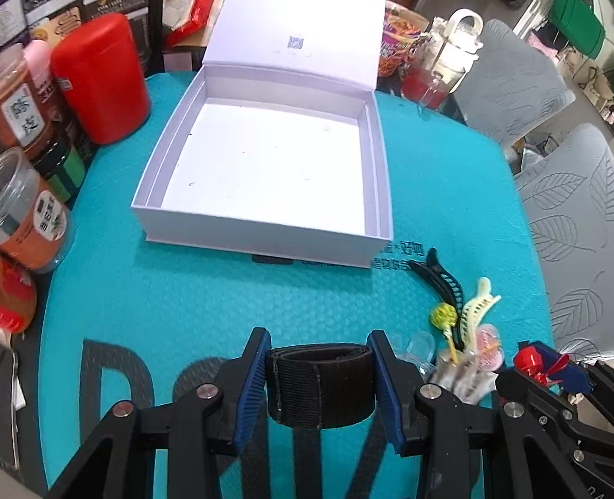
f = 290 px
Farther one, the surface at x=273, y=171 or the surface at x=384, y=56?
the surface at x=384, y=56
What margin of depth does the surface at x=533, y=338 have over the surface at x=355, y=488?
approximately 9.7 cm
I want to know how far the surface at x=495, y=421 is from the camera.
approximately 5.9 cm
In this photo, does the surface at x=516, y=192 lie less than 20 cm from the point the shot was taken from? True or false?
false
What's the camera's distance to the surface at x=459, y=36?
approximately 36.7 cm
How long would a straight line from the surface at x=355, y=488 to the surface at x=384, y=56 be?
approximately 60.5 cm
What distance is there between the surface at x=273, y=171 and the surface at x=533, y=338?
approximately 39.3 cm
